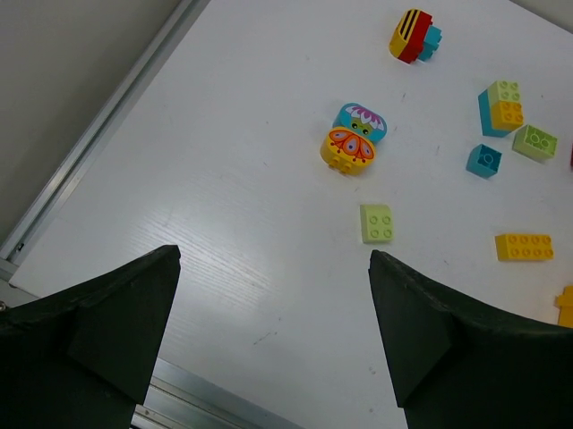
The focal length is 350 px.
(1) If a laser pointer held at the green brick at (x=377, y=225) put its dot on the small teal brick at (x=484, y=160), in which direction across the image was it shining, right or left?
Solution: right
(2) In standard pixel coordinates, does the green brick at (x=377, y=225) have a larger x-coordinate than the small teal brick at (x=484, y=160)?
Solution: no
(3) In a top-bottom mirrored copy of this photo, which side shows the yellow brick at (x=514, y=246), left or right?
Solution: right
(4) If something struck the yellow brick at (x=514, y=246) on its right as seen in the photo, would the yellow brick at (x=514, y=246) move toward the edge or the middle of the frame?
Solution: the middle
